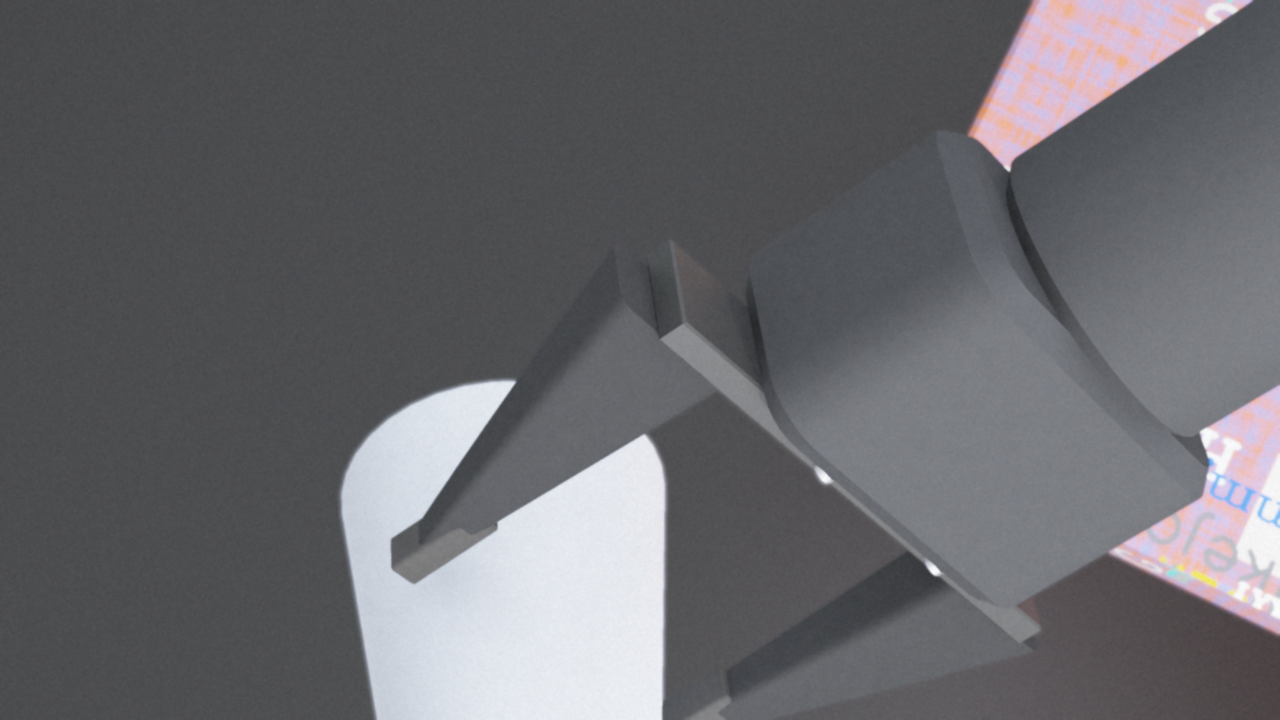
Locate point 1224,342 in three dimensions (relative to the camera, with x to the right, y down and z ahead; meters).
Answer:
(0.096, -0.003, 0.402)

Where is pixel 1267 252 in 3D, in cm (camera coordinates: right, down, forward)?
(10.1, -1.7, 39.3)

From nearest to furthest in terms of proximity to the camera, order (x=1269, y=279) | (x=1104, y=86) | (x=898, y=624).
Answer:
(x=1269, y=279) → (x=898, y=624) → (x=1104, y=86)

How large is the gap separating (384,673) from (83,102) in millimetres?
1405

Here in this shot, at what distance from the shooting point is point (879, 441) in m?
0.42

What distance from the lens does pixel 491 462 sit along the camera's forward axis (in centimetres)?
43.8

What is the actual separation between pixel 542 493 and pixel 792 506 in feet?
4.26

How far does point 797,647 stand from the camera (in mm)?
487

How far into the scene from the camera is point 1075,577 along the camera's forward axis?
1.72m

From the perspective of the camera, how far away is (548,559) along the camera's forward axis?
0.47 metres

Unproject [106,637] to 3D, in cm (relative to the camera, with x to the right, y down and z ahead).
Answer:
(-37.6, 19.6, 172.4)

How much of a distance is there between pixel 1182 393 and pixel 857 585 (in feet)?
0.32

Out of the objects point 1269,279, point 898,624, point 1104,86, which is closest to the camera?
point 1269,279

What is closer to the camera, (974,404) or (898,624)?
(974,404)

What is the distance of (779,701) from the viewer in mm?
492

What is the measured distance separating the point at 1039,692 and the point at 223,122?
28.26 inches

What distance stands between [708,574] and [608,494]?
1249 millimetres

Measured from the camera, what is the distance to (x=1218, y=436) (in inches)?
31.36

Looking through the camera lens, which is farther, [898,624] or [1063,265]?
[898,624]

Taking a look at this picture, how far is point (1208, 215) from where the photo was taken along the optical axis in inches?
15.54

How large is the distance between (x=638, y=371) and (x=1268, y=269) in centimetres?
10.7

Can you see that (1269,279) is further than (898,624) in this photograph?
No

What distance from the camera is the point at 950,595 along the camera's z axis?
0.47 metres
